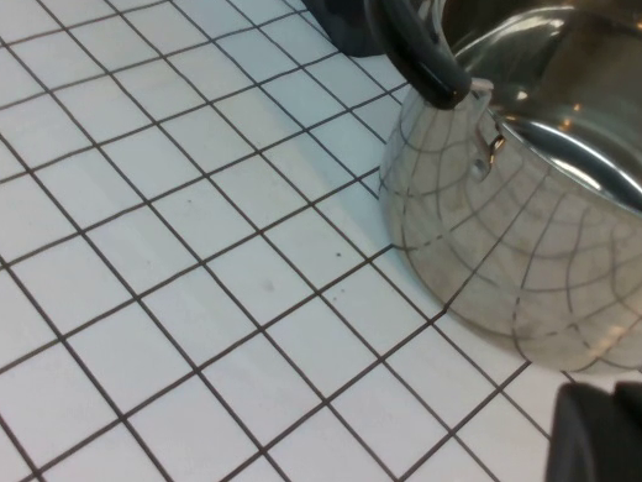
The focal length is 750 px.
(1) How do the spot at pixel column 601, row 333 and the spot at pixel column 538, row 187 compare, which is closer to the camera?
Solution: the spot at pixel column 538, row 187
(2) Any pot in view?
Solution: yes
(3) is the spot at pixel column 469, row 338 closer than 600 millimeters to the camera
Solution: yes
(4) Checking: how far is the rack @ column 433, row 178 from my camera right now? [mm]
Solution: The camera can't see the rack from here.
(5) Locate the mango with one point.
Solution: No mango in view, so I can't say.
